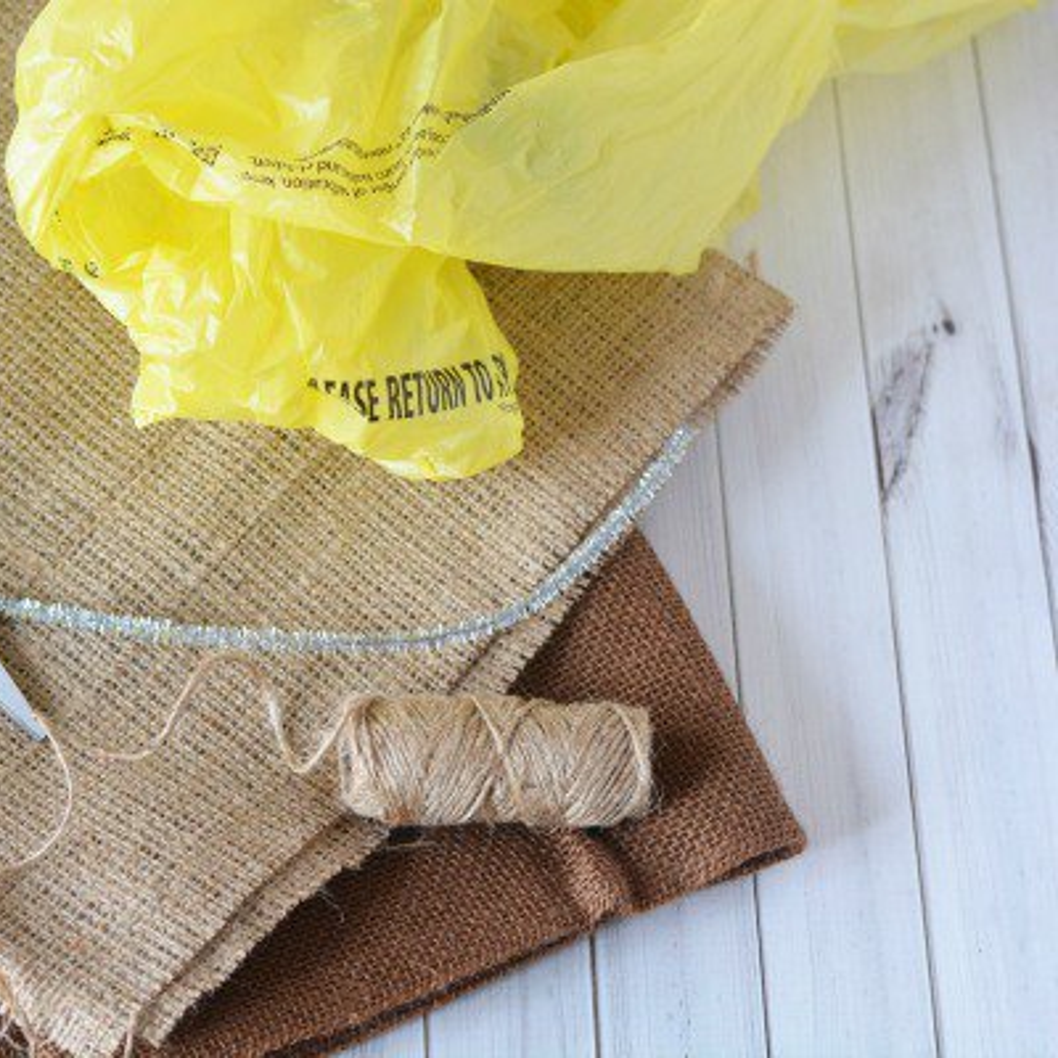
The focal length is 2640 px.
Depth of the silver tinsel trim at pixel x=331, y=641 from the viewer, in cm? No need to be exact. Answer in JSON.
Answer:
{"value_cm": 88}
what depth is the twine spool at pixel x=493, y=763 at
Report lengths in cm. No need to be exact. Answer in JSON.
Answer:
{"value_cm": 86}
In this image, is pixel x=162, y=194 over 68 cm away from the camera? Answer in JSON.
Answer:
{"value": true}
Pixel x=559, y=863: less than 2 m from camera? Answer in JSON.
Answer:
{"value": true}
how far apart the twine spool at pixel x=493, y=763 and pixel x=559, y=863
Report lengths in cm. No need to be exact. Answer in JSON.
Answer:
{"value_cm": 5}
